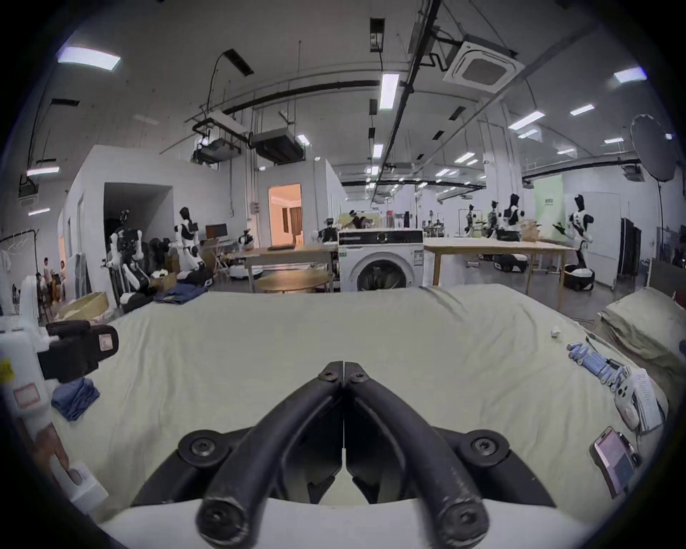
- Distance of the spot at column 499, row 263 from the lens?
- Close to 3.33 m.
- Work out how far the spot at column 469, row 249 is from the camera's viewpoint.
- About 1.25 m.
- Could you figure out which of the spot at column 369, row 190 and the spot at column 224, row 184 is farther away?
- The more distant is the spot at column 369, row 190.
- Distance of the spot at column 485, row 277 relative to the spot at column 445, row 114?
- Straight line: 6.74 m.
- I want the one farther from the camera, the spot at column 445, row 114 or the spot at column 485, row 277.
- The spot at column 445, row 114 sits farther back.
